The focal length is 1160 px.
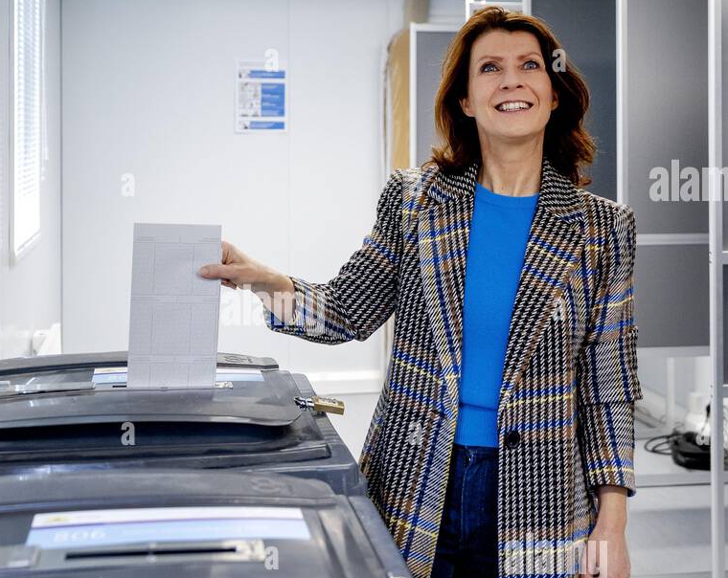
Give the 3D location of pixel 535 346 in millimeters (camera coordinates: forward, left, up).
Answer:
(1638, -238, -81)

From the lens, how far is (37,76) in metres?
5.10

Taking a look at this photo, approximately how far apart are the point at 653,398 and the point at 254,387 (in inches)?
184

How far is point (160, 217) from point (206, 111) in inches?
26.0

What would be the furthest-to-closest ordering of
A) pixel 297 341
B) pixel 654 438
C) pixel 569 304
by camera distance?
pixel 297 341
pixel 654 438
pixel 569 304

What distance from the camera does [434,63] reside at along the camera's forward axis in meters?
5.93

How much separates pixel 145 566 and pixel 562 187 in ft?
3.59

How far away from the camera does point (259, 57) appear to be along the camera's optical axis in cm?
669

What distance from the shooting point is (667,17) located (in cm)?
375

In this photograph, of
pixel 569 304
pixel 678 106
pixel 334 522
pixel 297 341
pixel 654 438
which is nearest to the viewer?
pixel 334 522

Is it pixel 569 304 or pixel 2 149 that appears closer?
pixel 569 304

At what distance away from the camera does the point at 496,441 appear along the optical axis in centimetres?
164

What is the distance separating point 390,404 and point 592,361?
30cm

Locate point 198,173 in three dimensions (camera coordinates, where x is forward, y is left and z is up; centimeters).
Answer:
(669, 95, 66)

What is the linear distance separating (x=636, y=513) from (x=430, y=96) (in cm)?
256

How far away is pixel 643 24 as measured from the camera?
12.2 feet

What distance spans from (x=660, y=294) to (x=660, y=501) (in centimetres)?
97

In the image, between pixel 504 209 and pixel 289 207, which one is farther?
pixel 289 207

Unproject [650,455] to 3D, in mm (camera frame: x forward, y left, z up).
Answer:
(5103, -1234, -720)

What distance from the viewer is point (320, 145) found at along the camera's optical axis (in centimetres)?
680

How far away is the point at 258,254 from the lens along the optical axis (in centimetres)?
674

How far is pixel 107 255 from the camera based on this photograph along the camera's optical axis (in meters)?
6.61

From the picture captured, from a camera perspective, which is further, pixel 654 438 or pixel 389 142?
pixel 389 142
